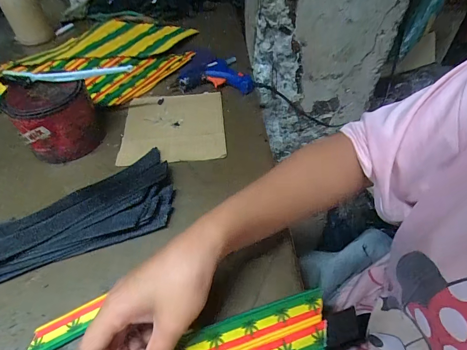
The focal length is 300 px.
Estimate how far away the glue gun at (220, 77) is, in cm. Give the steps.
Edges: (177, 78), (254, 81)
True size across the view ≈ 13.7 cm
Size in the image = √((254 − 177)² + (81 − 78)²) = 77 px
Distance = focal length × true size / size in the image = 300 × 13.7 / 77 = 53.4 cm
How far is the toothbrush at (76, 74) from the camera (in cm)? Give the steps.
Edges: (2, 75), (132, 70)
True size across the view ≈ 17.5 cm
Size in the image = √((132 − 2)² + (75 − 70)²) = 130 px
Distance = focal length × true size / size in the image = 300 × 17.5 / 130 = 40.4 cm
